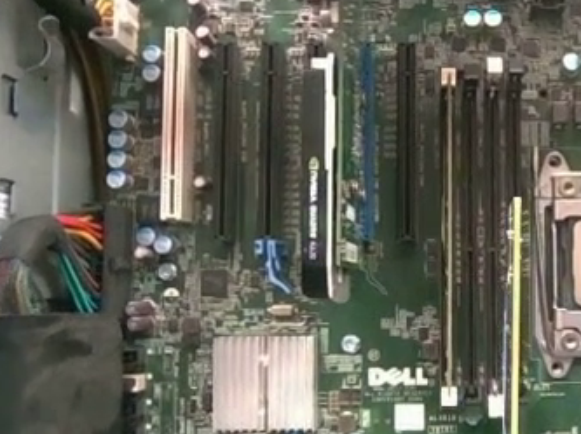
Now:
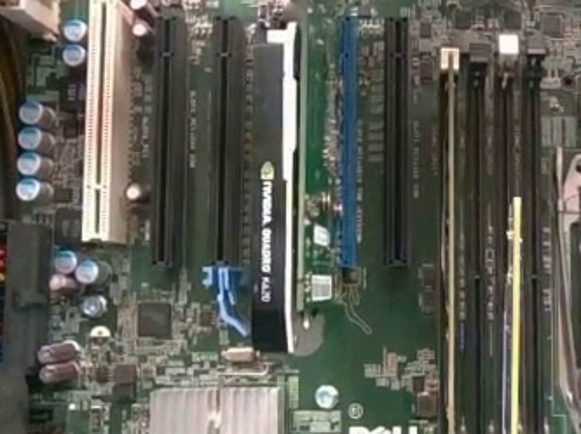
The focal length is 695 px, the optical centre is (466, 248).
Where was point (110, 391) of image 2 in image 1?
[180, 339]
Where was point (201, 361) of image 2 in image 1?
[251, 315]
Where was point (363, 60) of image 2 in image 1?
[379, 76]
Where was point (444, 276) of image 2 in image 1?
[444, 247]
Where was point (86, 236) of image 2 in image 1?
[163, 215]
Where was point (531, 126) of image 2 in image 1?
[513, 129]
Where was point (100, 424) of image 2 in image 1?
[171, 365]
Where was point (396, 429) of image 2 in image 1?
[406, 370]
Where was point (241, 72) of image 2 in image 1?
[283, 86]
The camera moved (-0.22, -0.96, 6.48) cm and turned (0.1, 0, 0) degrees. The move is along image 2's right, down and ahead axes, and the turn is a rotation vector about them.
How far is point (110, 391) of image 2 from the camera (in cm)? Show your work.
Match in image 1: (180, 339)
Lens distortion: small
With the camera's turn undone = (180, 339) rotated by (-0.1, 0, 0) degrees = (180, 340)
Disparity in x = 180 − 110 = 70 px
Pixels from centre = 180 − 466 = -286 px
Depth = (focal length × move right − pixels from centre × move ahead) ÷ disparity = (695 × (-0.22) − (-286) × 6.48) ÷ 70 = (-152.9 − (-1853.28)) ÷ 70 = 1700.38 ÷ 70 = 24.3 cm
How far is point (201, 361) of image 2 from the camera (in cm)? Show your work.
Match in image 1: (251, 315)
Lens distortion: small
With the camera's turn undone = (251, 315) rotated by (-0.1, 0, 0) degrees = (251, 316)
Disparity in x = 251 − 201 = 50 px
Pixels from centre = 251 − 466 = -215 px
Depth = (focal length × move right − pixels from centre × move ahead) ÷ disparity = (695 × (-0.22) − (-215) × 6.48) ÷ 50 = (-152.9 − (-1393.2)) ÷ 50 = 1240.3 ÷ 50 = 24.8 cm
